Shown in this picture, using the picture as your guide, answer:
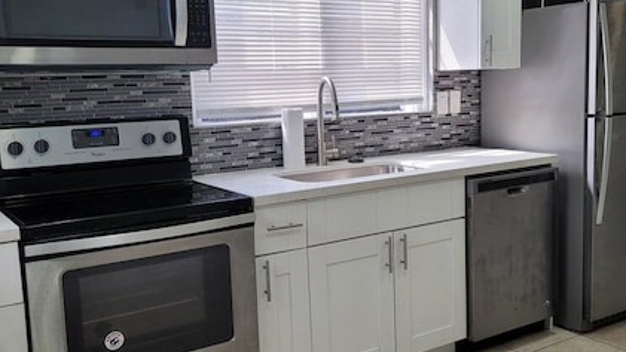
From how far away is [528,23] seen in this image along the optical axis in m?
3.37

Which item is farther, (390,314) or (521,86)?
(521,86)

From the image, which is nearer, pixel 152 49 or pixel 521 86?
pixel 152 49

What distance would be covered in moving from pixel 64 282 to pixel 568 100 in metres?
2.40

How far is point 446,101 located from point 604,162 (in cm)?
89

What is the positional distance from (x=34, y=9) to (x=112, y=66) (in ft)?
0.96

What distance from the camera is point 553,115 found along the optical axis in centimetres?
329

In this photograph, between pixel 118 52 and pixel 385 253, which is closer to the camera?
pixel 118 52

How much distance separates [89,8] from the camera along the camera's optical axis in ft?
7.45

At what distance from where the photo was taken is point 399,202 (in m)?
2.76

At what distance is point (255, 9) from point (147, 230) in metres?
1.32

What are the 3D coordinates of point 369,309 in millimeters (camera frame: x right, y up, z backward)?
(231, -544, -2719)

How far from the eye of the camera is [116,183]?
2.59 metres

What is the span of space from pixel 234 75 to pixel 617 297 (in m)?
2.20

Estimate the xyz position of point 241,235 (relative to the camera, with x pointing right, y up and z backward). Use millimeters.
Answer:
(-244, -204, -2328)

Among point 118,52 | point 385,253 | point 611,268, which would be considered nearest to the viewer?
point 118,52

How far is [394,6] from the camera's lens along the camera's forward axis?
346 centimetres

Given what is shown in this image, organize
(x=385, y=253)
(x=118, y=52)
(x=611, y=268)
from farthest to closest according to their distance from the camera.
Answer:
(x=611, y=268), (x=385, y=253), (x=118, y=52)

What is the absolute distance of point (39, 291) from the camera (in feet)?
6.53

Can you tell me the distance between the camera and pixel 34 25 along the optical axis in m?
2.18

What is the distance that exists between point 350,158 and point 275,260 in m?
0.99

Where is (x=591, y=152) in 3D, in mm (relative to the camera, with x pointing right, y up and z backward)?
(1337, 114, -3149)

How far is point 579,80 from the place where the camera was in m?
3.14
